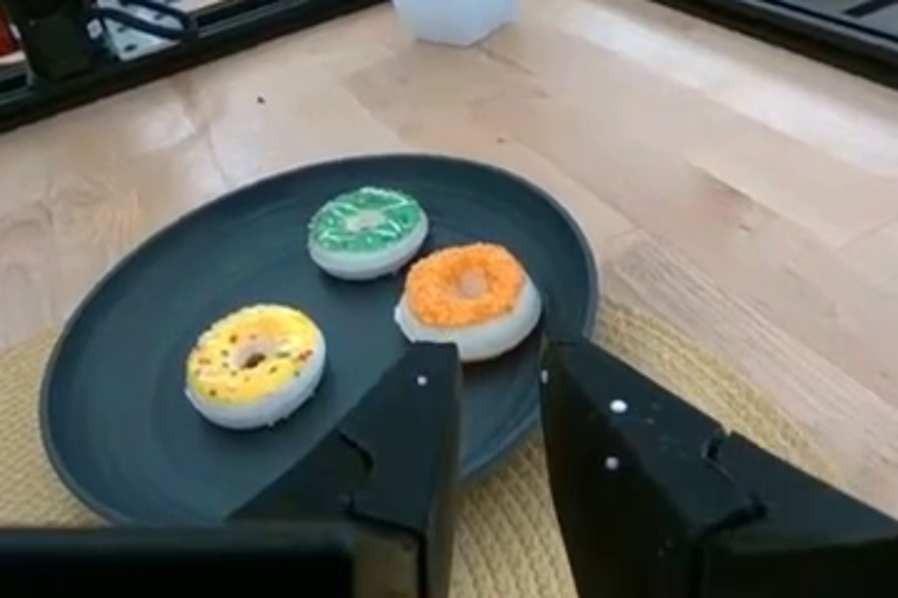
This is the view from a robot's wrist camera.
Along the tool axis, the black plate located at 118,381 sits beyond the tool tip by 15.5 cm.
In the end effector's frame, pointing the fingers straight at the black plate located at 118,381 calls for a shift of 11.9 cm left and 10.0 cm down.
